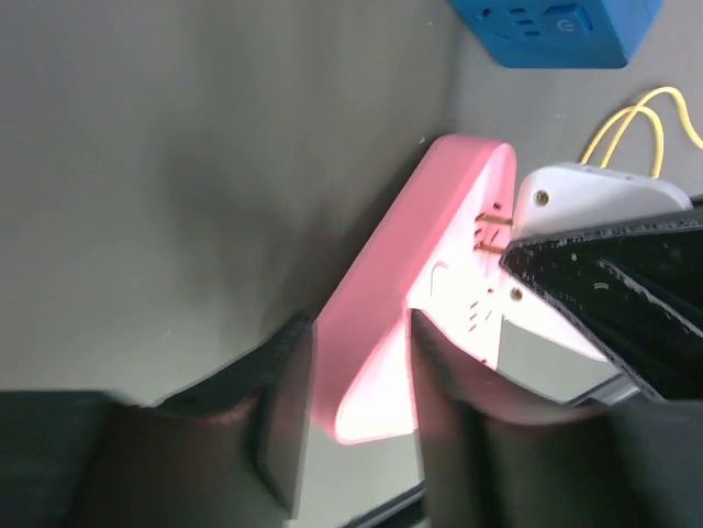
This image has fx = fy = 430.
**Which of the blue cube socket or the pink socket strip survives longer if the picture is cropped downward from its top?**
the pink socket strip

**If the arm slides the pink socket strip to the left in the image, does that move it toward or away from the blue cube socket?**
away from

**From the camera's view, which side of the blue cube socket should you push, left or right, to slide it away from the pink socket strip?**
left

